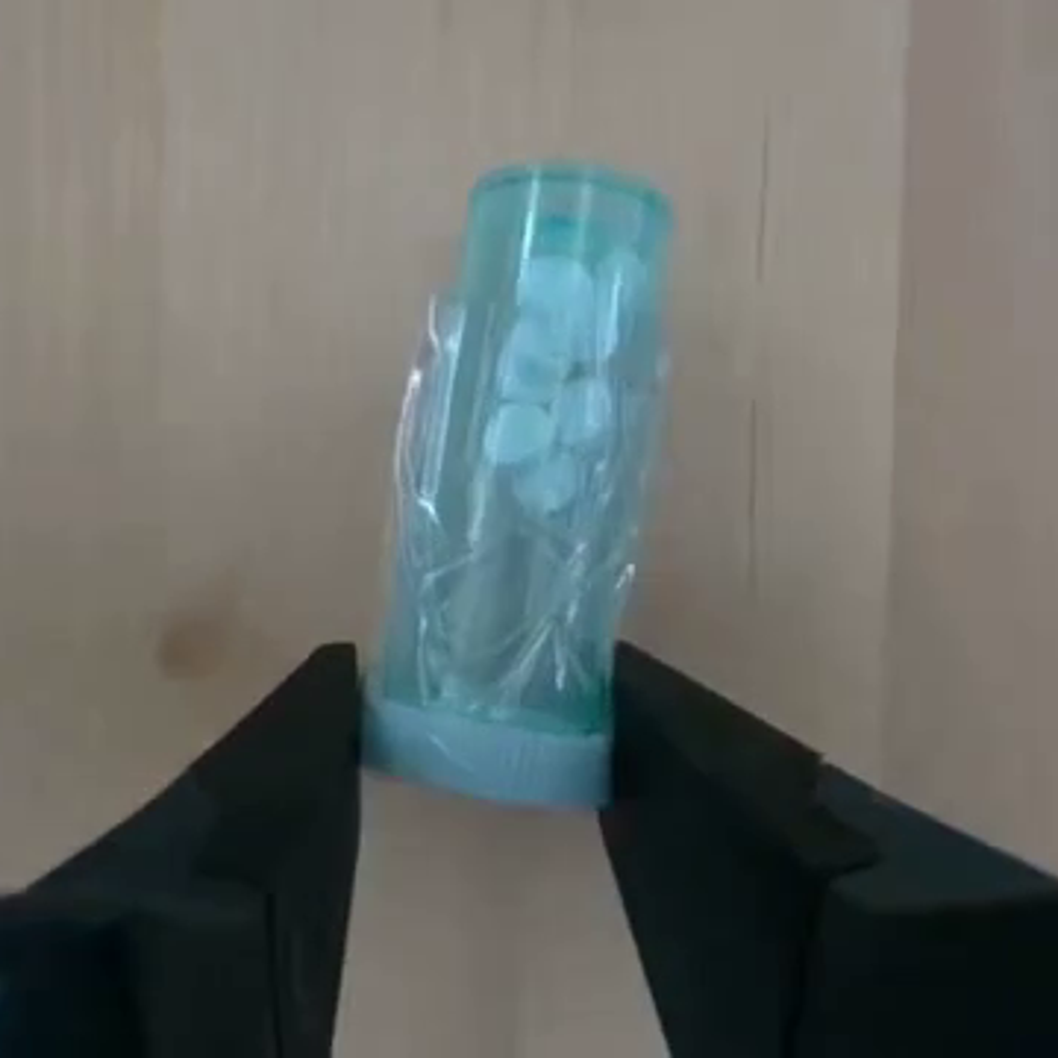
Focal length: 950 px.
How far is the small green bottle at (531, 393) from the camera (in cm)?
9.4
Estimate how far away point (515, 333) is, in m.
0.10
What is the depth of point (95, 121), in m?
0.12
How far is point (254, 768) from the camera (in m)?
0.07
